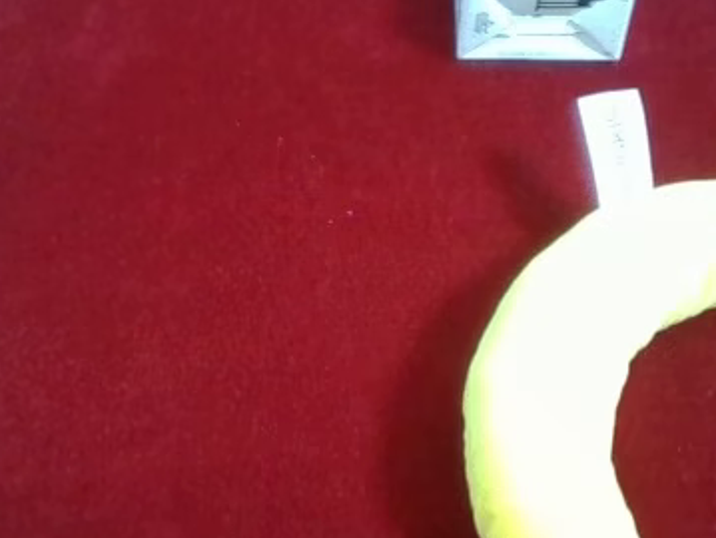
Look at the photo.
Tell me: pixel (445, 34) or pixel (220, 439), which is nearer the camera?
Pixel (220, 439).
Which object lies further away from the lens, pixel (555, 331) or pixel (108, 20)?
Pixel (108, 20).
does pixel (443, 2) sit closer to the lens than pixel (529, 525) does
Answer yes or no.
No.
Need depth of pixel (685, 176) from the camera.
453 millimeters.
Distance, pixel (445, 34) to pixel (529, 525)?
227 millimeters.
